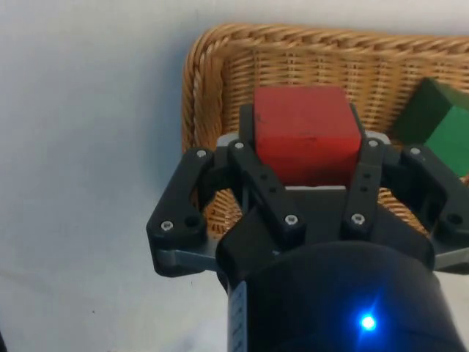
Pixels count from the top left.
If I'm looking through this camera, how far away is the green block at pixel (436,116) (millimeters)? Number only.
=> 326
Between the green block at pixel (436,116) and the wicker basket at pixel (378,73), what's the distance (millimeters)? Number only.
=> 59
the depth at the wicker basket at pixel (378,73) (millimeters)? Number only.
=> 357
